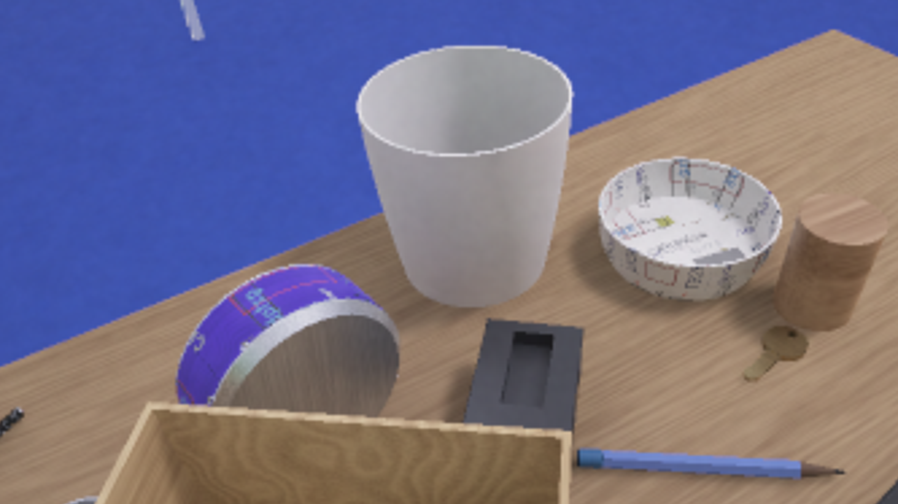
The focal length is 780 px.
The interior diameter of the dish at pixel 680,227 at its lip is 3.4 inches.
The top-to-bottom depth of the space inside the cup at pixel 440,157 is 3.7 inches.
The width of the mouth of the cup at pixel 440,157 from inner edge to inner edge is 3.7 inches.
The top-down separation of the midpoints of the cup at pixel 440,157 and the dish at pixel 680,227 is 4.3 inches.
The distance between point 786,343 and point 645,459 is 3.8 inches.
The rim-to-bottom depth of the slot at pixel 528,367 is 0.3 inches.
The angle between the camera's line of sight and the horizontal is 40 degrees.
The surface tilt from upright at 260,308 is 83 degrees.
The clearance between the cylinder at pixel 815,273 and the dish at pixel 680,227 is 0.3 inches.
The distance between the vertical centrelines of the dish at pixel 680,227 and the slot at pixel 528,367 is 5.3 inches.
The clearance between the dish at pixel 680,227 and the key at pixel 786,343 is 1.0 inches.
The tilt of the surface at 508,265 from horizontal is 81 degrees.
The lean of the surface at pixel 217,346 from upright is 56 degrees.
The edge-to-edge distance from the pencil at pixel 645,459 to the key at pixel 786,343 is 1.7 inches.
